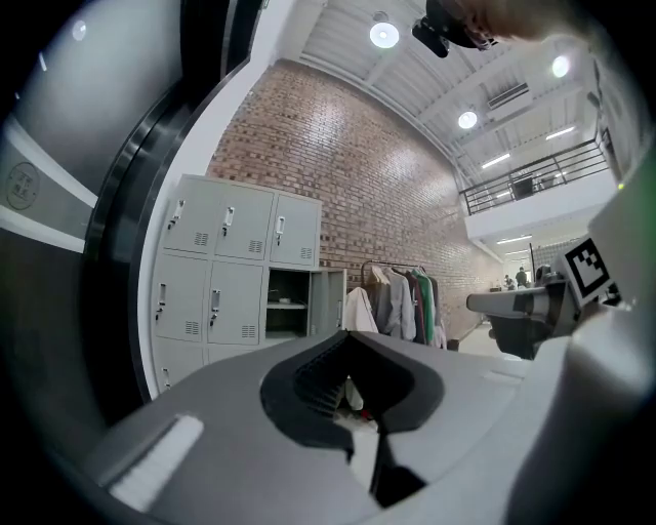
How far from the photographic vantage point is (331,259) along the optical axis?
1531 millimetres

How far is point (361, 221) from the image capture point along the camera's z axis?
5.821 feet

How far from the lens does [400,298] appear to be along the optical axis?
4.187ft

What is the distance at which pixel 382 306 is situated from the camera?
1.317m

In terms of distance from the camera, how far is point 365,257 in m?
1.732

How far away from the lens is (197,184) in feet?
2.378

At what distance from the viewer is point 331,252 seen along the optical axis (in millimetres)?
1543

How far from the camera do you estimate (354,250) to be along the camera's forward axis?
167.4cm

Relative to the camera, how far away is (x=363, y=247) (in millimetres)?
1738
